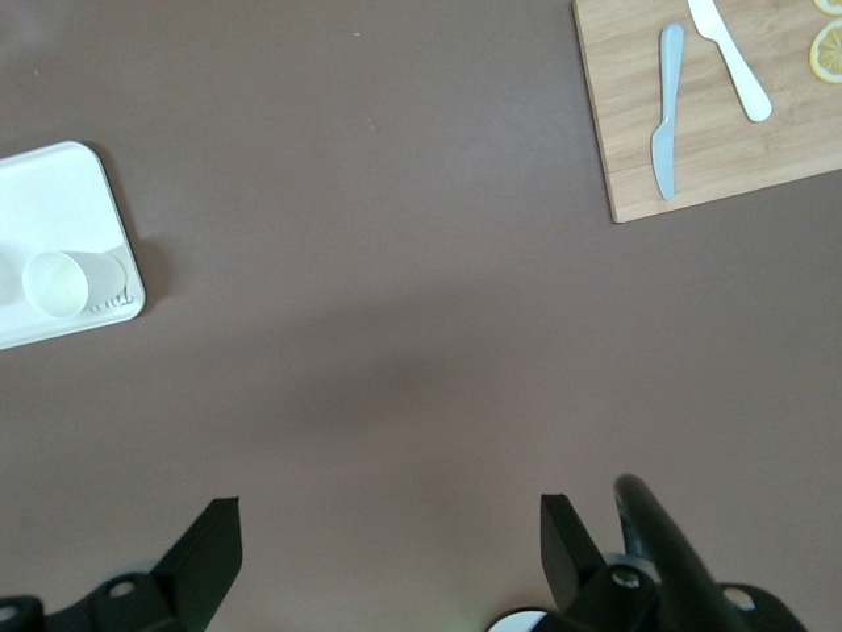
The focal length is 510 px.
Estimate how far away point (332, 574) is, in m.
0.694
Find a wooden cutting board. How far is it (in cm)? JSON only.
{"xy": [729, 154], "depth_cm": 53.4}
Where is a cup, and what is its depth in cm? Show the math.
Position in the image: (66, 283)
Endpoints: (74, 252), (74, 315)
Size in the image = 315 - 252 = 63 px
Physical size: about 7.3 cm
Distance = focal length * physical size / size in the image = 510 * 7.3 / 63 = 59.1 cm
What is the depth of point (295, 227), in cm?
59.8
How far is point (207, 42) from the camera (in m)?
0.563
